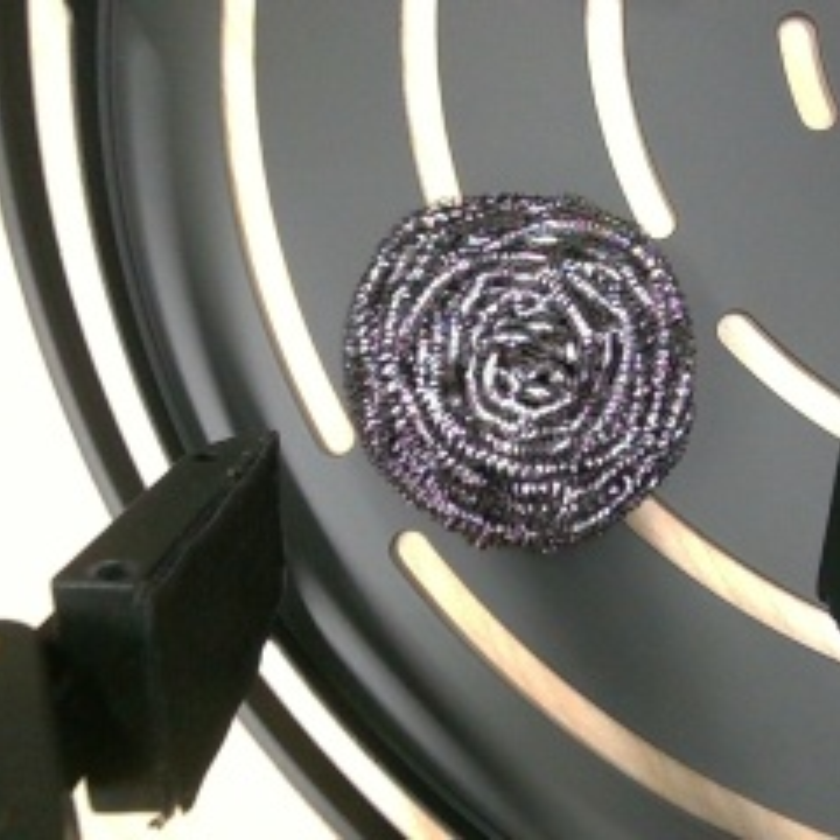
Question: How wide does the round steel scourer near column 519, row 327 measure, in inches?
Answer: Something like 2.3 inches.

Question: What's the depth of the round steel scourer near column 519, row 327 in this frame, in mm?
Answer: About 123 millimetres from the camera.

